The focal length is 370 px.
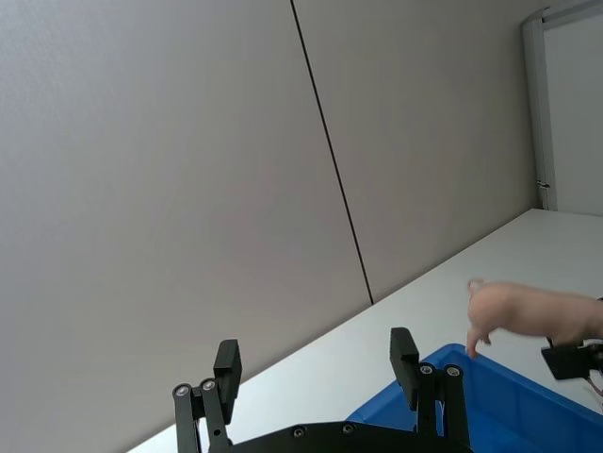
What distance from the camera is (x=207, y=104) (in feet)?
1.483

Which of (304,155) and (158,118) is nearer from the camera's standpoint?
(158,118)

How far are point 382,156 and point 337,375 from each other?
12.79 inches

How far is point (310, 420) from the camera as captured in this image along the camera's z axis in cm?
42.3

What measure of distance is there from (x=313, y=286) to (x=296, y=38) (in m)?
0.347

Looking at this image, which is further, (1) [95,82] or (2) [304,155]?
(2) [304,155]

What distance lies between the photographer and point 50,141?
387 mm

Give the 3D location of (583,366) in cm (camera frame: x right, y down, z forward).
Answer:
(15.9, 8.2, 20.8)

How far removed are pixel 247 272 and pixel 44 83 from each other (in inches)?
12.30

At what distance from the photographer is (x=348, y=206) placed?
22.23 inches

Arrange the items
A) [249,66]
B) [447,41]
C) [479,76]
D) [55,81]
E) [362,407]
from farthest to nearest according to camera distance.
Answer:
1. [479,76]
2. [447,41]
3. [249,66]
4. [55,81]
5. [362,407]

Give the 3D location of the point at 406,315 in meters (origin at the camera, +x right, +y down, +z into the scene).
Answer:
(0.154, 0.141, 0.553)

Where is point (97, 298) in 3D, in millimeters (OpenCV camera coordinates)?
(-241, 91, 431)

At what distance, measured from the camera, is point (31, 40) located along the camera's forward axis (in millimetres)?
369

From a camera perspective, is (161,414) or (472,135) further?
(472,135)

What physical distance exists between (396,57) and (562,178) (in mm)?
404

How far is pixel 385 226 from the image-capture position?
604 mm

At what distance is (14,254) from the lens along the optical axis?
38.9 centimetres

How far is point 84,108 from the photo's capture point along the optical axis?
1.300ft

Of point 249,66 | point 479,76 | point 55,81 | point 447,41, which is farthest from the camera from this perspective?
point 479,76

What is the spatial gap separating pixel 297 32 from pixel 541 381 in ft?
1.639

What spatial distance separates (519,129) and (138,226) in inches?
27.30

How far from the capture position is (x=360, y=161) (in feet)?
1.845
